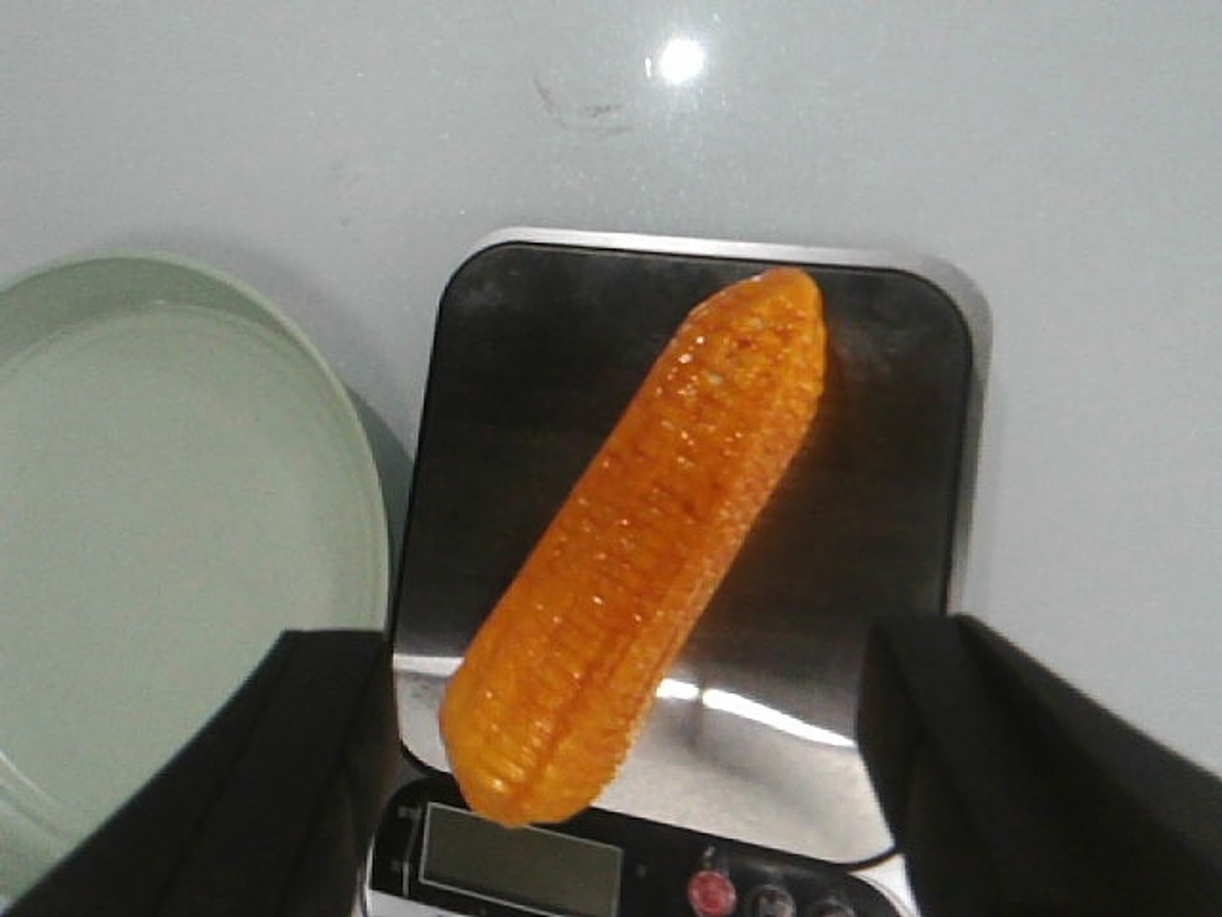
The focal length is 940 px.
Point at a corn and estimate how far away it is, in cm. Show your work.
Position in the image: (548, 696)
Opposite edges: (484, 815), (788, 269)
Apparent size = √((788 - 484)² + (815 - 269)²) = 625 px
Real size ≈ 13.2 cm
Distance = focal length · real size / apparent size = 940 · 13.2 / 625 = 19.9 cm
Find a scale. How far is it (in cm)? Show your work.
Position in the image: (739, 810)
Opposite edges: (402, 561), (911, 615)
Apparent size = √((911 - 402)² + (615 - 561)²) = 512 px
Real size ≈ 12.7 cm
Distance = focal length · real size / apparent size = 940 · 12.7 / 512 = 23.3 cm
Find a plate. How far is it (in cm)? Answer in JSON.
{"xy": [193, 514], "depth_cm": 30.0}
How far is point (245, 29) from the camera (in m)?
0.325
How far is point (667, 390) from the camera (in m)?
0.199
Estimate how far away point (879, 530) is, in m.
0.220
